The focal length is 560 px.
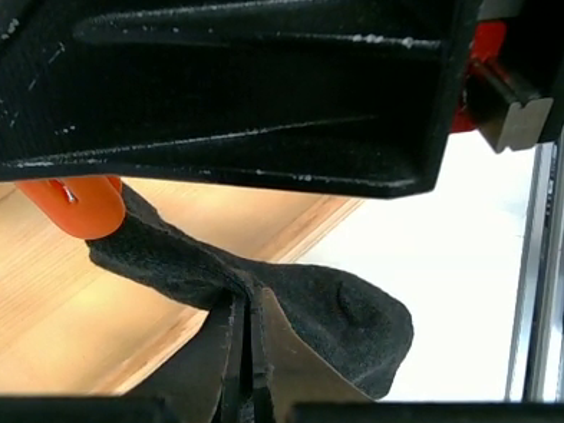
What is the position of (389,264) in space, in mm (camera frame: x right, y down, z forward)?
(91, 45, 479)

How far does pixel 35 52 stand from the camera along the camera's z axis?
0.245ft

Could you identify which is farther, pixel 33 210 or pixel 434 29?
pixel 33 210

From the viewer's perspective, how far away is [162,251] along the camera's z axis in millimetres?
132

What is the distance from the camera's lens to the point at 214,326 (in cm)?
10.9

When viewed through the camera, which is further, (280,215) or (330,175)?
(280,215)

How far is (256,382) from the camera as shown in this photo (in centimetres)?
8.4

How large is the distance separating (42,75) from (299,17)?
0.036 metres

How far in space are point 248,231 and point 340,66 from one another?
408 millimetres

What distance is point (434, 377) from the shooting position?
442 mm

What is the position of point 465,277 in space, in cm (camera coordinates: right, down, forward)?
(15.4, 5.6, 47.4)

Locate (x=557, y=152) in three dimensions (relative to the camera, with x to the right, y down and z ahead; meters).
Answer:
(0.251, -0.053, 0.521)

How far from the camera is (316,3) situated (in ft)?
0.253

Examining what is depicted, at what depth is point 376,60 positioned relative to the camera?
82 mm

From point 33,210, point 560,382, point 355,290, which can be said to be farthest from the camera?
point 33,210

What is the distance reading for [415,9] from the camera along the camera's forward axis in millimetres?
75

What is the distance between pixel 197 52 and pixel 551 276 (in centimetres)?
46.5

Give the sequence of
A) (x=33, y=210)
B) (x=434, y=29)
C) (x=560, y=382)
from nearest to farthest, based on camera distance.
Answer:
(x=434, y=29)
(x=560, y=382)
(x=33, y=210)

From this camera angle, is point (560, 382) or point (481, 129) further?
point (560, 382)

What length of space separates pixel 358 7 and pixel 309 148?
2.2cm

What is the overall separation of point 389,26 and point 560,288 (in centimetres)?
45.5

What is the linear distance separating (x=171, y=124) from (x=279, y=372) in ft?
0.138

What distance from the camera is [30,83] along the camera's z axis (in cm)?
7.8
